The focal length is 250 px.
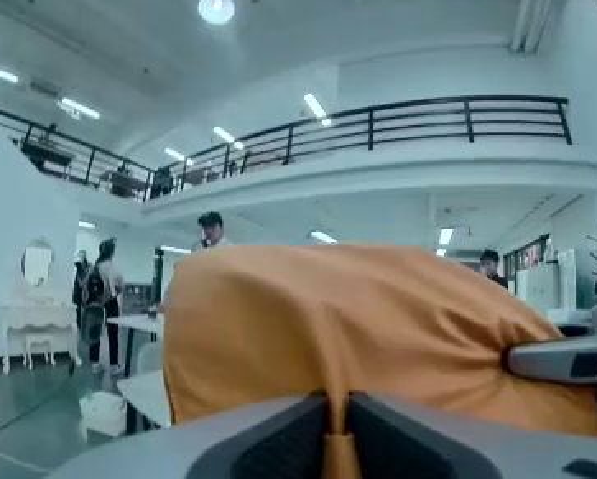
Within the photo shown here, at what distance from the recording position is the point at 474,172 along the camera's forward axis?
2376 mm

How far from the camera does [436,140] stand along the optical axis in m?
2.857

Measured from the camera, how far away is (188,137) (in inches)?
302.96

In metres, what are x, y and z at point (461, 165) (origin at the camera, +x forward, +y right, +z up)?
(2.459, 1.835, 0.910)

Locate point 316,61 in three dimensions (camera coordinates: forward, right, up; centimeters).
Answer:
(390.3, 21.8, 309.0)

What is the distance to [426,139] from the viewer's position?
2917 mm

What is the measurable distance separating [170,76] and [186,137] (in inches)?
93.50

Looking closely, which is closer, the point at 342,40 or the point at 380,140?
the point at 380,140

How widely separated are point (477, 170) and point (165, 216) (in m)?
5.411

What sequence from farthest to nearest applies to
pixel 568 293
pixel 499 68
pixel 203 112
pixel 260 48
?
pixel 203 112, pixel 260 48, pixel 499 68, pixel 568 293

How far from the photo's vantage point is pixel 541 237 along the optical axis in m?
3.448

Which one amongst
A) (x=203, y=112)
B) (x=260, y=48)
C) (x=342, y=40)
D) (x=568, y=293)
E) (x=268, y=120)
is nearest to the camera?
(x=568, y=293)

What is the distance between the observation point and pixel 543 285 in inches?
87.61

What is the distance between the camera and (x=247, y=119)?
6780 mm

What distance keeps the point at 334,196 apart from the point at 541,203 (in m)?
3.360

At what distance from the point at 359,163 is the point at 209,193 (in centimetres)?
257.6

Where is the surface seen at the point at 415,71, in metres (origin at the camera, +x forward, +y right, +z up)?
(3.227, 1.678, 2.648)

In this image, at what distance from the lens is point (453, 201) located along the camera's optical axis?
11.468ft

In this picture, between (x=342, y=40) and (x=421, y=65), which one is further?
(x=342, y=40)

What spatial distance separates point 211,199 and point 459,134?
3.903 meters

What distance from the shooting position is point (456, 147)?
96.30 inches

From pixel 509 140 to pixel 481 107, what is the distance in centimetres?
59.9
